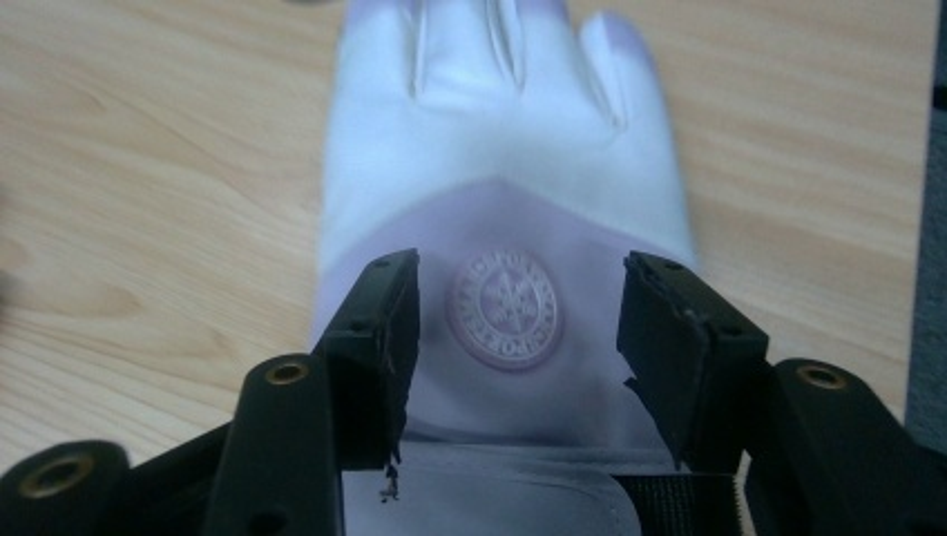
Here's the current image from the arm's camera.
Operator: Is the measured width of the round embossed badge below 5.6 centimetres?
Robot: Yep.
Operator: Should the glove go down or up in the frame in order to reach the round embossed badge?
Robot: Down.
